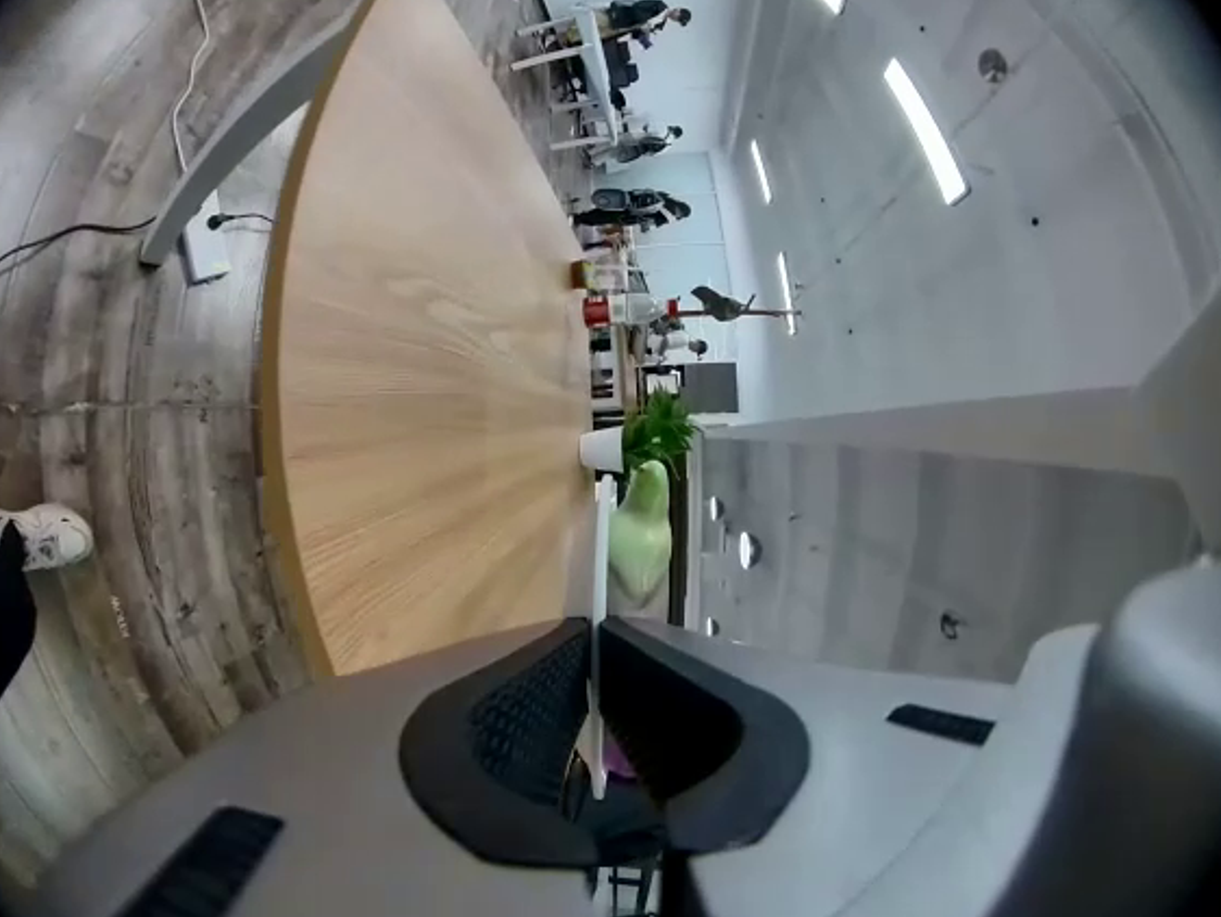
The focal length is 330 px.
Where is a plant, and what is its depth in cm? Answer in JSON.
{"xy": [663, 431], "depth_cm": 66.5}
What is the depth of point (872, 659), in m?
2.901
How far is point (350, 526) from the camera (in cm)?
16.1
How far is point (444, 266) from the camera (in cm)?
24.1
